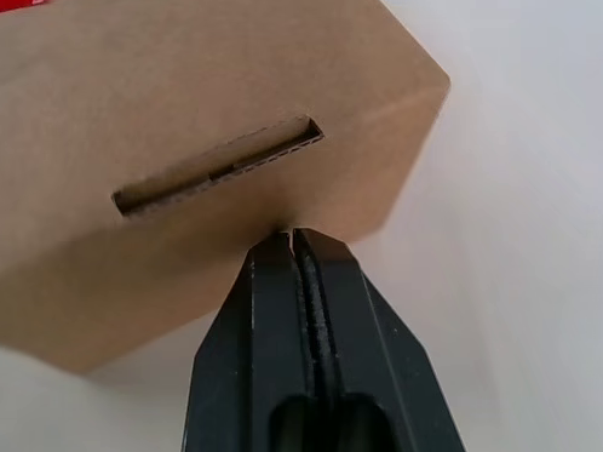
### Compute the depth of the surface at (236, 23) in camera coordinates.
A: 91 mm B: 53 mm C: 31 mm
A

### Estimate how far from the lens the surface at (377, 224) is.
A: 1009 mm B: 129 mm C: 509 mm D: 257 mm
B

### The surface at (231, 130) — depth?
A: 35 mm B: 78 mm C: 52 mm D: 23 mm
B

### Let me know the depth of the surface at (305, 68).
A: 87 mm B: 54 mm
A

